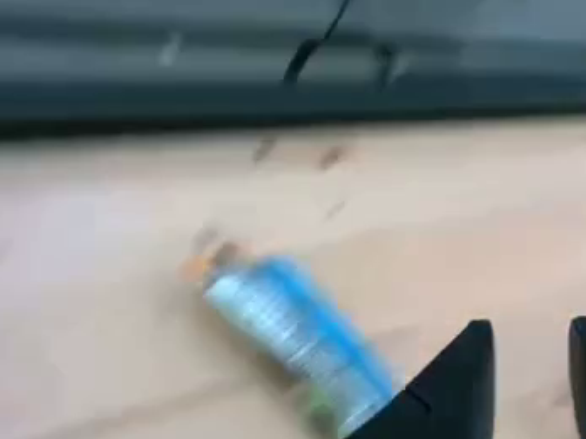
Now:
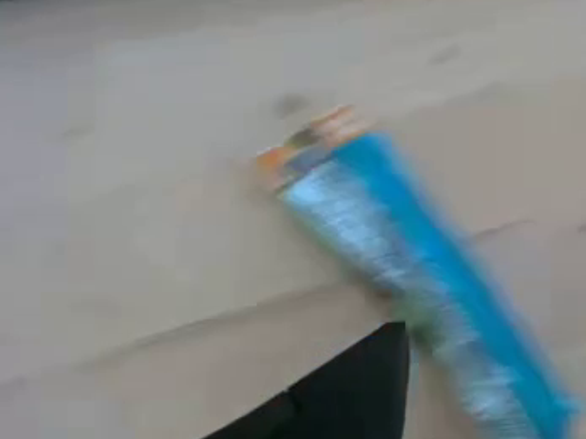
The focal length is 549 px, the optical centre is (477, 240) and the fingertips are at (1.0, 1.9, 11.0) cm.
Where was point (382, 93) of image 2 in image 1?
[288, 229]
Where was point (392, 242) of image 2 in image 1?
[299, 325]
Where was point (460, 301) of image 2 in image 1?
[359, 371]
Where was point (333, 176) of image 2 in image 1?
[250, 277]
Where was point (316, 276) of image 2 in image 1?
[223, 373]
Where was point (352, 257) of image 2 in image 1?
[266, 342]
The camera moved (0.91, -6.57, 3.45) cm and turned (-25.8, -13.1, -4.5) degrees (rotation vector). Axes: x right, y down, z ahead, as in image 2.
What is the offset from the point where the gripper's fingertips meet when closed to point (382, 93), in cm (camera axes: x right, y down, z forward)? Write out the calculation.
In image 1: (288, 229)
Lens distortion: small
With the camera's turn undone = (288, 229) rotated by (25.8, 13.1, 4.5) degrees = (420, -44)
Parallax in y = -44 - 93 = -137 px
Pixels from centre = -44 - 240 = -284 px
Depth = (focal length * move down - pixels from centre * move ahead) / parallax = (549 * (-6.57) - (-284) * 3.45) / (-137) = (-3606.93 - (-979.8)) / (-137) = -2627.13 / (-137) = 19.2 cm
Right of the camera = (x - centre x) * depth / focal length = (382 - 477) * 19.2 / 549 = -3.3 cm
Down from the camera = (y - centre y) * depth / focal length = (93 - 240) * 19.2 / 549 = -5.1 cm
From the fingertips = (right, down, depth) - fingertips = (-3.3, -5.1, 19.2) - (1.0, 1.9, 11.0) = (-4.3, -7.0, 8.2) cm
Would the fingertips close on that exact spot? no
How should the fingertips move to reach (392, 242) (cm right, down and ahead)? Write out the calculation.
In image 1: (299, 325)
Lens distortion: small
With the camera's turn undone = (299, 325) rotated by (25.8, 13.1, 4.5) degrees = (432, 64)
Parallax in y = 64 - 242 = -178 px
Pixels from centre = 64 - 240 = -176 px
Depth = (focal length * move down - pixels from centre * move ahead) / parallax = (549 * (-6.57) - (-176) * 3.45) / (-178) = (-3606.93 - (-607.2)) / (-178) = -2999.73 / (-178) = 16.9 cm
Right of the camera = (x - centre x) * depth / focal length = (392 - 477) * 16.9 / 549 = -2.6 cm
Down from the camera = (y - centre y) * depth / focal length = (242 - 240) * 16.9 / 549 = 0.1 cm
From the fingertips = (right, down, depth) - fingertips = (-2.6, 0.1, 16.9) - (1.0, 1.9, 11.0) = (-3.6, -1.8, 5.9) cm
Would the fingertips close on that exact spot? no
